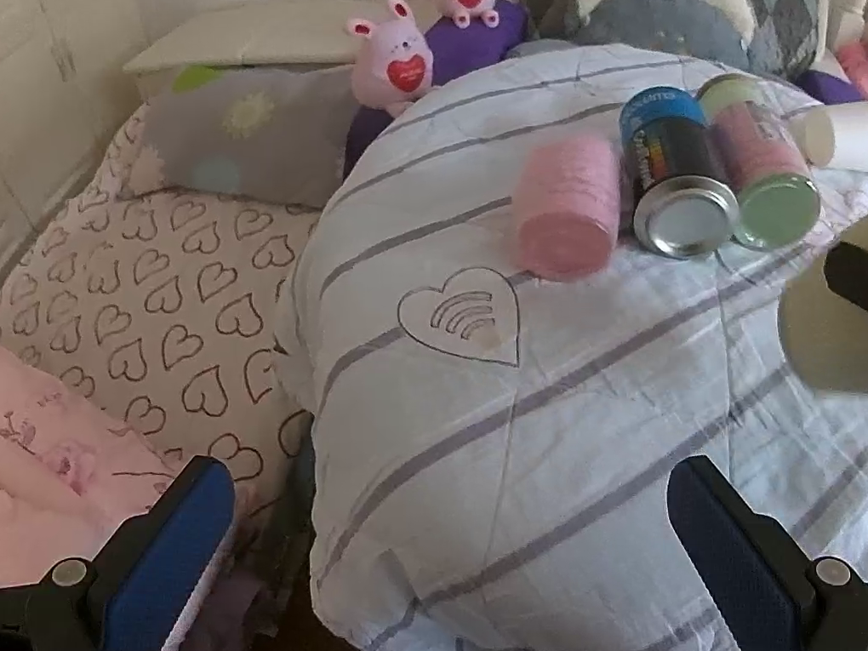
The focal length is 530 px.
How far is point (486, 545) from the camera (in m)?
0.207
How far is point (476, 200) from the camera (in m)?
0.331
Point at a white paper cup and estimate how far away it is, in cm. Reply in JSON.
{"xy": [848, 135], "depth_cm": 32.1}
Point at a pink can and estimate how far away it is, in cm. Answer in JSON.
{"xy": [565, 204], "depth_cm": 25.4}
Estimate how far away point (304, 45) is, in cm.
110.3
